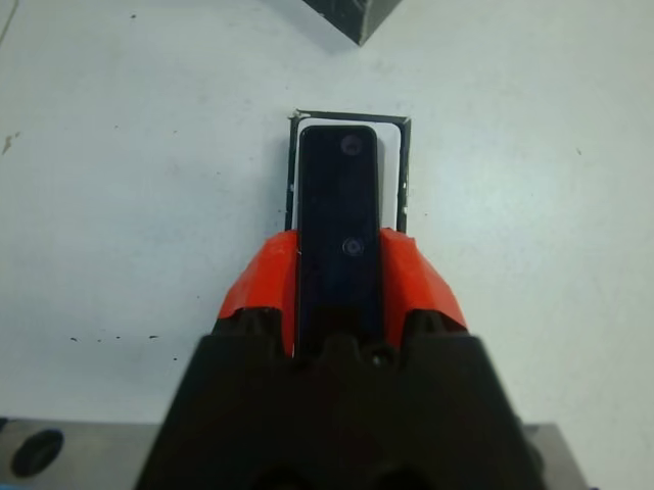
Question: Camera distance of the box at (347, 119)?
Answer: 12 centimeters

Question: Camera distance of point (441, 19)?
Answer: 15 centimeters

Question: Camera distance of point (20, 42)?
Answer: 14 centimeters

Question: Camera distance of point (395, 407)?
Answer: 5 centimeters

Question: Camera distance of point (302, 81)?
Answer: 14 centimeters

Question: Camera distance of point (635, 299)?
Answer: 15 centimeters

